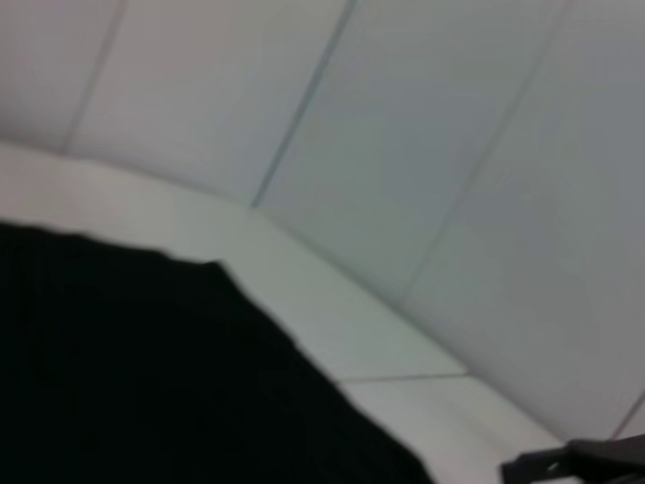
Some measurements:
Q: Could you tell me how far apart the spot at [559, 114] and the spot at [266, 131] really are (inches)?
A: Approx. 18.6 inches
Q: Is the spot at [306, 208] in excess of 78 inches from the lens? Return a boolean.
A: False
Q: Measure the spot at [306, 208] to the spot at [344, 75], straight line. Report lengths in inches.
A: Approx. 9.1 inches
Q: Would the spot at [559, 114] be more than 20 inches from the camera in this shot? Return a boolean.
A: True
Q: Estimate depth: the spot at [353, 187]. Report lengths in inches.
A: Approx. 39.7 inches
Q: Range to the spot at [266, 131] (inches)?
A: Approx. 41.9 inches
